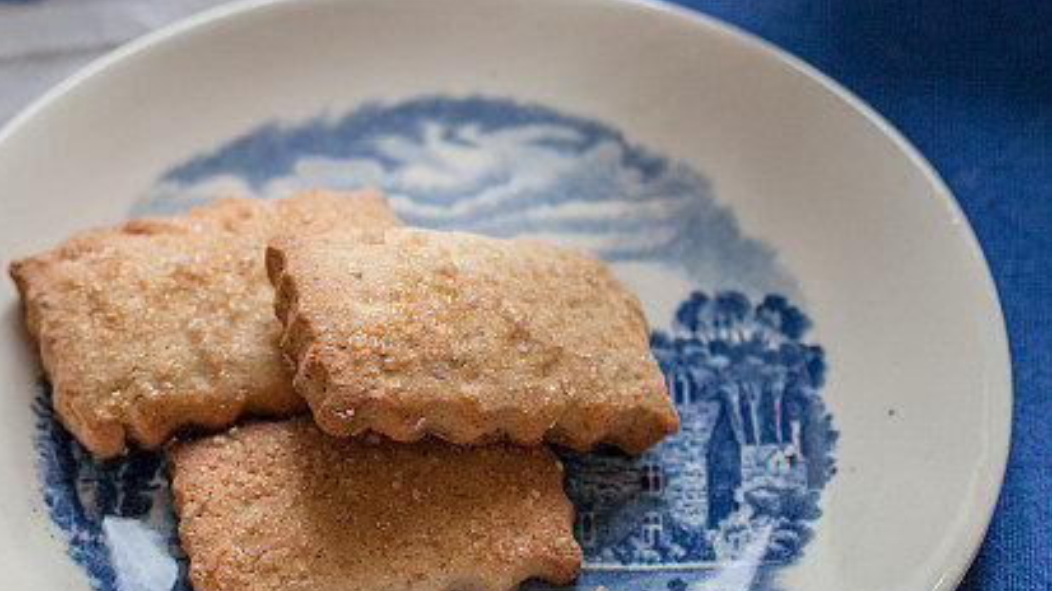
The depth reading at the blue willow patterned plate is 52.9 cm.
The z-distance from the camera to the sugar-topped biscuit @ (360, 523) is 51.4 cm.
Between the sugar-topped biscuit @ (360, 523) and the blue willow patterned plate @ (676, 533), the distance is 5.4 cm.
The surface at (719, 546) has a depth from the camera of 52.8 cm.
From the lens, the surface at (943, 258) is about 54.6 cm away.
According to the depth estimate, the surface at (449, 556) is 51.2 cm from the camera.
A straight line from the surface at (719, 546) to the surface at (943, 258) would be 6.3 cm long.
